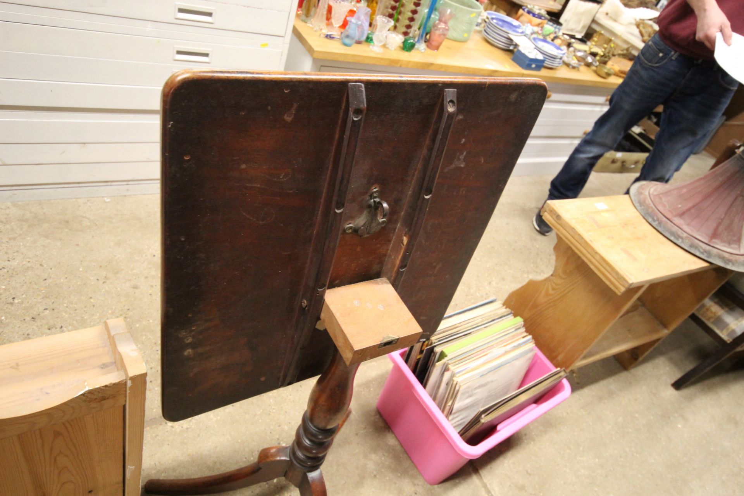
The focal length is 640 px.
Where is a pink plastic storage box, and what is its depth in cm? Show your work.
Position in the image: (438, 430)
Edges: (390, 427), (569, 394)
Apparent span = √((569 − 390)² + (427 − 394)²) = 182 px
True span ≈ 44.4 cm
Depth = focal length × true span / apparent span = 640 × 44.4 / 182 = 156.1 cm
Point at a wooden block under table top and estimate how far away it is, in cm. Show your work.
Position in the image: (368, 321)
Edges: (322, 309), (420, 333)
Apparent span = √((420 − 322)² + (333 − 309)²) = 101 px
True span ≈ 16.7 cm
Depth = focal length × true span / apparent span = 640 × 16.7 / 101 = 105.8 cm
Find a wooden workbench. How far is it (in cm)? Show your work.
Position in the image: (475, 60)
Edges: (294, 36), (597, 117)
Apparent span = √((597 − 294)² + (117 − 36)²) = 314 px
True span ≈ 115.1 cm
Depth = focal length × true span / apparent span = 640 × 115.1 / 314 = 234.6 cm
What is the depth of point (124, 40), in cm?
169.5
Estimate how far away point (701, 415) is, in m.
1.99
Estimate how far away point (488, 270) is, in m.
2.26
